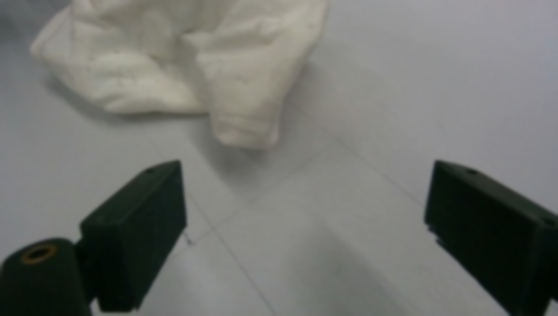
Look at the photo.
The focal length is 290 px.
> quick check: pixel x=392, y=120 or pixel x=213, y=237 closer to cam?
Pixel x=213, y=237.
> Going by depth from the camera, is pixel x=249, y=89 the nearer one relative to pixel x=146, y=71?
Yes.
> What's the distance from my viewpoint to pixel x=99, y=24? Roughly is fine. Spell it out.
Eight inches.
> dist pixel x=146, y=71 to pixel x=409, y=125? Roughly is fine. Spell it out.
Seven inches.
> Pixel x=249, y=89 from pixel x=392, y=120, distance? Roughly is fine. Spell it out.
Four inches.
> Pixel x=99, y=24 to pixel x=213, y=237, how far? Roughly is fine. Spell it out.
Seven inches.
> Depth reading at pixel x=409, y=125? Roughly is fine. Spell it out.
Seven inches.
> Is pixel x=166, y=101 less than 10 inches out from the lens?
Yes.
